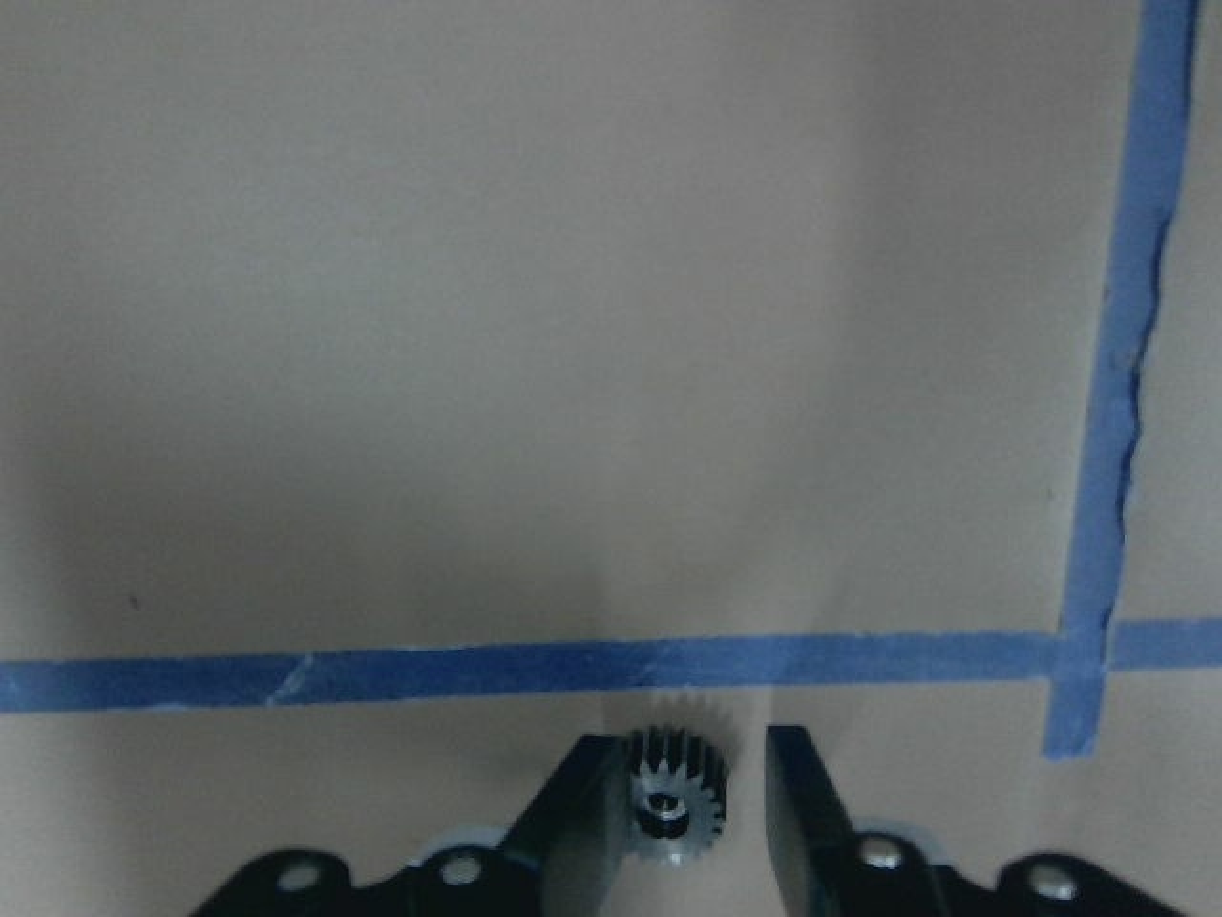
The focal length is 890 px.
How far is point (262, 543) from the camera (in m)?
0.147
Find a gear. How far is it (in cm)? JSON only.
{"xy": [676, 772], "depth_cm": 15.5}
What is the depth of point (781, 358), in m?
0.142
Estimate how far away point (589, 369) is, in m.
0.141
